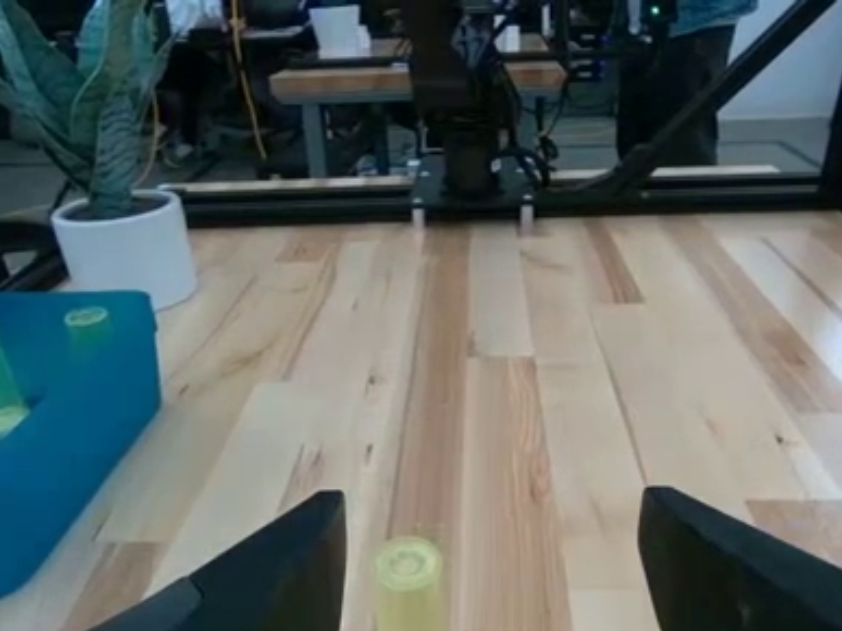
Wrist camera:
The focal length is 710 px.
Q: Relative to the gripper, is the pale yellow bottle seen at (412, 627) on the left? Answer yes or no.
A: yes
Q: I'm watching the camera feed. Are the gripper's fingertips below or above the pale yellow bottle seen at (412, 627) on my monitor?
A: above
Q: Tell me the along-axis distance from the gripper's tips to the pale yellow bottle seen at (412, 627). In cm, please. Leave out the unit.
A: 9.0
